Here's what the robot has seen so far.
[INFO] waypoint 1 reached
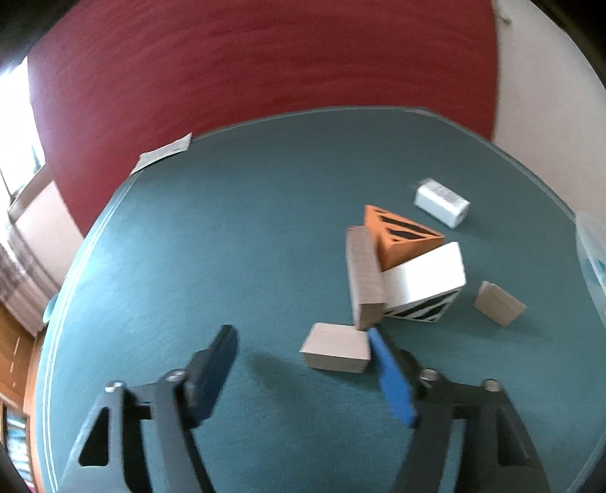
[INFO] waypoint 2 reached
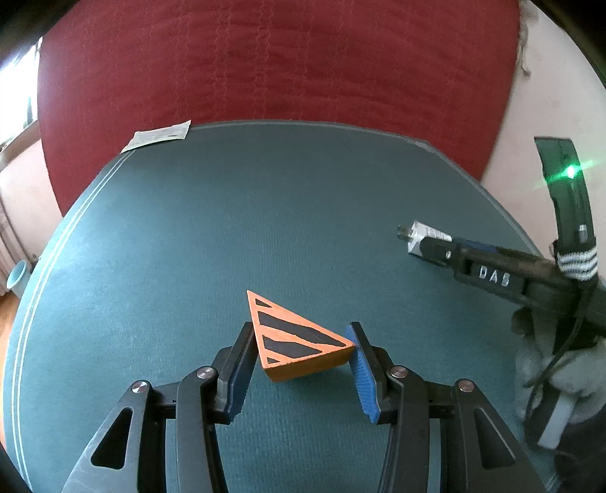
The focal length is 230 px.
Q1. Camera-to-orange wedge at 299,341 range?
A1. From the viewpoint of this photo, the orange wedge at 299,341 is 9.2 centimetres away.

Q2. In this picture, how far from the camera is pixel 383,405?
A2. From where the picture was taken, pixel 383,405 is about 6.3 centimetres away.

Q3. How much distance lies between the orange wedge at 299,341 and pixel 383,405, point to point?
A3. The orange wedge at 299,341 and pixel 383,405 are 4.3 centimetres apart.

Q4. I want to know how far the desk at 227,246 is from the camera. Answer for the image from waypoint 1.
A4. The desk at 227,246 has a depth from the camera of 18.5 centimetres.

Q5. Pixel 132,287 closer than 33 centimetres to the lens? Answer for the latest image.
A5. Yes.

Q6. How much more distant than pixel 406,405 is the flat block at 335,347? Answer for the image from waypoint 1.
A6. The additional distance from the camera to the flat block at 335,347, beyond pixel 406,405, is 4.1 centimetres.

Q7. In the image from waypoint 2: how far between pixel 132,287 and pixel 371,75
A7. As the crow flies, pixel 132,287 to pixel 371,75 is 67.9 centimetres.

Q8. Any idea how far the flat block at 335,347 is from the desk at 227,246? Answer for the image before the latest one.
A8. The real-world distance between the flat block at 335,347 and the desk at 227,246 is approximately 12.3 centimetres.

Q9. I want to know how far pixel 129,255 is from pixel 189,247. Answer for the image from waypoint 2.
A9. The estimated distance from pixel 189,247 to pixel 129,255 is 5.7 centimetres.

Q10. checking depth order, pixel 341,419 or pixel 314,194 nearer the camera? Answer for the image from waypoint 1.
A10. Of pixel 341,419 and pixel 314,194, the one in front from the camera's view is pixel 341,419.

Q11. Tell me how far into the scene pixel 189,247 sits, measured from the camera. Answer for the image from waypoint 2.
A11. Judging by eye, pixel 189,247 is 17.0 centimetres from the camera.

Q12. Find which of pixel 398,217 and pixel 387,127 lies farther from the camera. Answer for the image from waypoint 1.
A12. Between pixel 398,217 and pixel 387,127, the one lying at greater depth is pixel 387,127.

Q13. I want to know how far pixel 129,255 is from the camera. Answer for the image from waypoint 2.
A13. The z-distance from the camera to pixel 129,255 is 15.8 centimetres.

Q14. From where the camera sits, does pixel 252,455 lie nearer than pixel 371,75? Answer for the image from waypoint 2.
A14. Yes.

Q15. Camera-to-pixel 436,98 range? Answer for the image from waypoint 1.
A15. Seen from the camera, pixel 436,98 lies at a depth of 53.9 centimetres.

